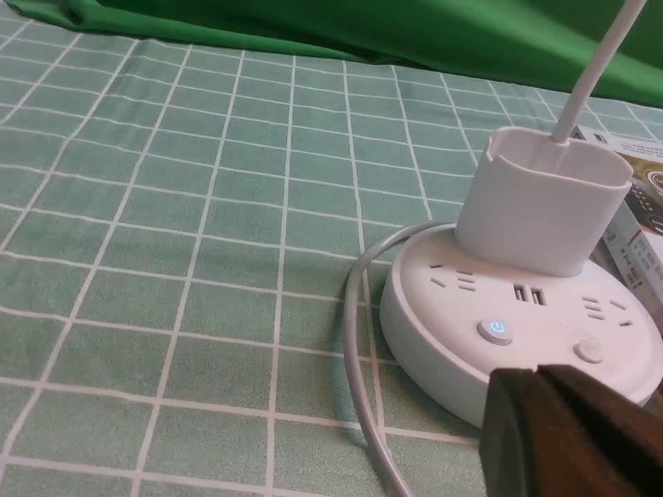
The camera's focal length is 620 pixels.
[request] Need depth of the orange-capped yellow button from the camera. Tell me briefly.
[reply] I can't see the orange-capped yellow button here.
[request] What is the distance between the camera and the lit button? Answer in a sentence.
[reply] From the look of it, the lit button is 28.7 cm from the camera.
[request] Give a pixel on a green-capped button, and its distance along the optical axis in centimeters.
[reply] This image doesn't seem to have a green-capped button in it.
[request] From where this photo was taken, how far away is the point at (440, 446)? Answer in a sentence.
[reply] In this image, the depth of the point at (440, 446) is roughly 27.1 cm.
